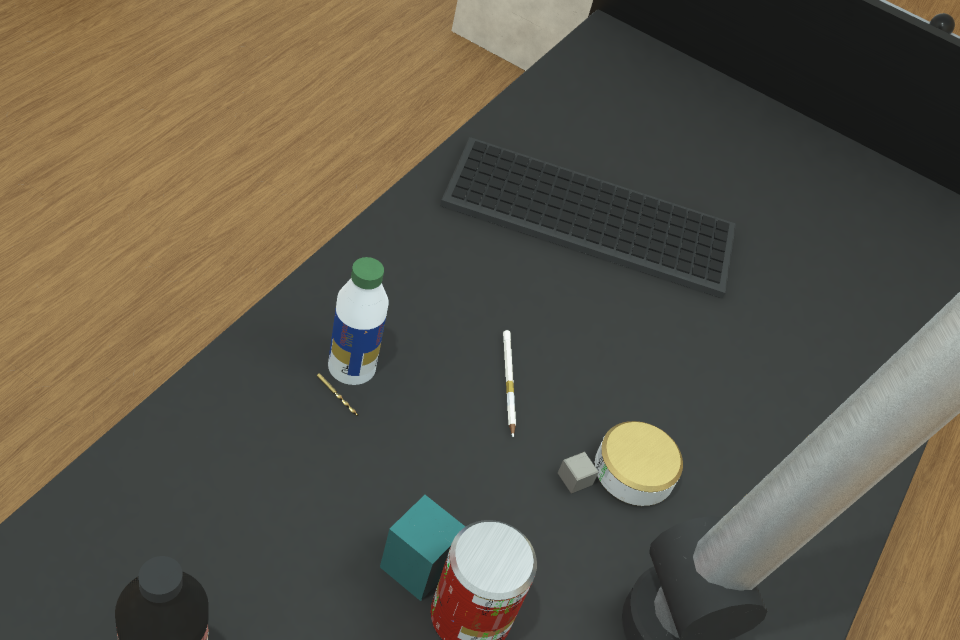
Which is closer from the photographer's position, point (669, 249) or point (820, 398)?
point (820, 398)

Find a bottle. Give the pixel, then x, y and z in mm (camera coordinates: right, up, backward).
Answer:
(359, 324), at (-117, -4, -1075)

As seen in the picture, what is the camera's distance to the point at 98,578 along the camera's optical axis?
3.143 feet

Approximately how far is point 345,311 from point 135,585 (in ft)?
1.15

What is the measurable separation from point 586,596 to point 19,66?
7.438 ft

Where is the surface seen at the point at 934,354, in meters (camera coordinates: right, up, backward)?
(0.304, -0.023, -0.742)

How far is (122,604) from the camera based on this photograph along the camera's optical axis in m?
0.81

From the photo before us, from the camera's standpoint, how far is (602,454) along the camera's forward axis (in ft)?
3.64

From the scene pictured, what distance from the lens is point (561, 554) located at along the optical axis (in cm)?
106.1

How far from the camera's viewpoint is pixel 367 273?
1048mm

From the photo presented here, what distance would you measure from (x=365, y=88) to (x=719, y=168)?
5.275 ft

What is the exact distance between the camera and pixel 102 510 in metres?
1.00

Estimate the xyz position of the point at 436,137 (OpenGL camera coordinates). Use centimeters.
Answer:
(-11.2, 46.9, -285.0)

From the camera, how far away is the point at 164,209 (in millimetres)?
2504

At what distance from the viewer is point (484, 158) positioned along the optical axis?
4.579ft

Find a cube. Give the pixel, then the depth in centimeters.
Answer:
[578, 472], 109.5 centimeters

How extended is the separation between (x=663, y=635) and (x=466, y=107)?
215.2 centimetres

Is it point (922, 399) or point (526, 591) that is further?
point (526, 591)
